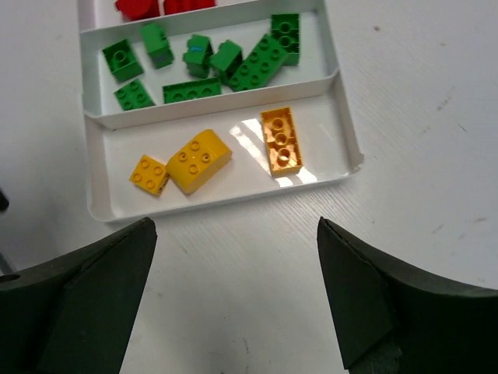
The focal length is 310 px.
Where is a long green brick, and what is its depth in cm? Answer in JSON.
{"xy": [267, 58], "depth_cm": 31.1}
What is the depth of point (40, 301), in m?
0.07
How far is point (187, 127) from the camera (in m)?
0.34
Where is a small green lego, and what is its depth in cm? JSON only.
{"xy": [132, 95], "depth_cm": 32.5}
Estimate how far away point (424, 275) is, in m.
0.08
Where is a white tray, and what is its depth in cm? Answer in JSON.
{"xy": [243, 23], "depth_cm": 34.8}
